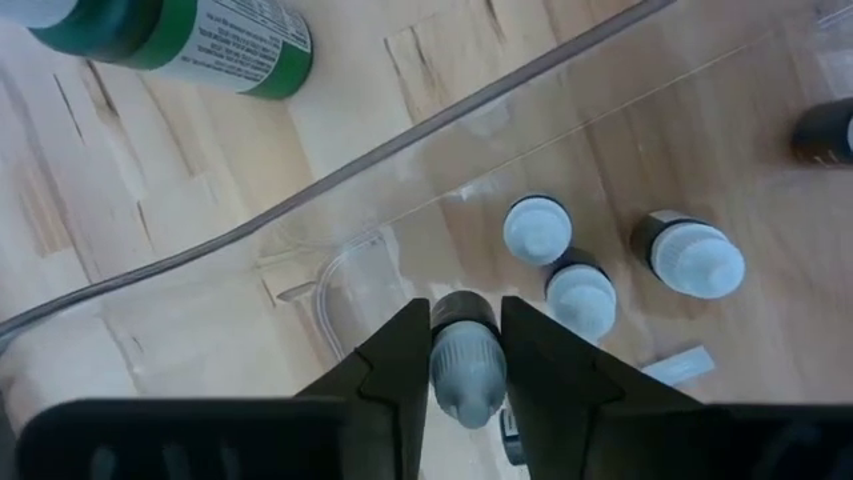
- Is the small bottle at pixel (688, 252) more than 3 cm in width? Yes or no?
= no
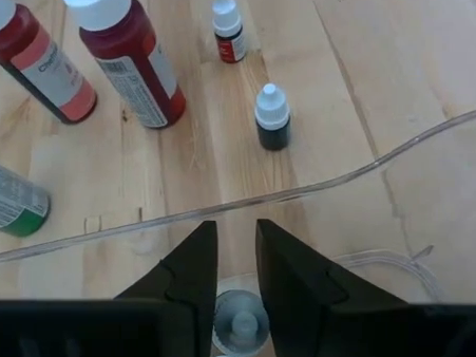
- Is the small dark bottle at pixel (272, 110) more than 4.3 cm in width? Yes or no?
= no
